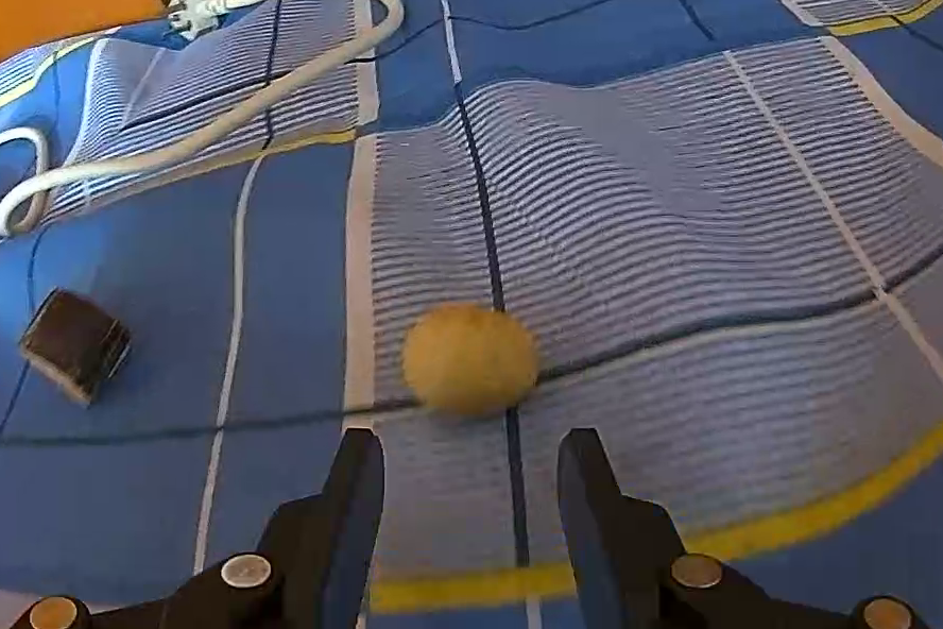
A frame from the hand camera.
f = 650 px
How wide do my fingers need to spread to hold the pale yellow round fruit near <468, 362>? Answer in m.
0.029 meters

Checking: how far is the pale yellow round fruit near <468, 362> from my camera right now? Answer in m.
0.135 meters

